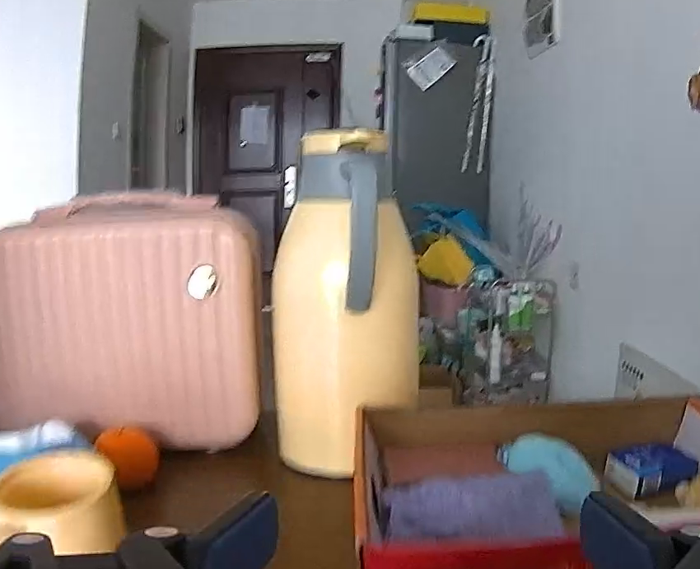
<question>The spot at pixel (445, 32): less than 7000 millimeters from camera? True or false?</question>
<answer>True.</answer>
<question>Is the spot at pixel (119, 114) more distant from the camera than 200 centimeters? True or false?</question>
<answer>True.</answer>
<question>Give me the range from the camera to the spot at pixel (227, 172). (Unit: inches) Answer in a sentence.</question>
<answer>In camera coordinates, the spot at pixel (227, 172) has a depth of 189.6 inches.</answer>
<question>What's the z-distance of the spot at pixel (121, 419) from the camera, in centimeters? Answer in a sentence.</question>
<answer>The camera sees the spot at pixel (121, 419) at a depth of 57.2 centimeters.</answer>
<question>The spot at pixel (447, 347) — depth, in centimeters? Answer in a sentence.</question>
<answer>In this image, the depth of the spot at pixel (447, 347) is roughly 275.7 centimeters.</answer>
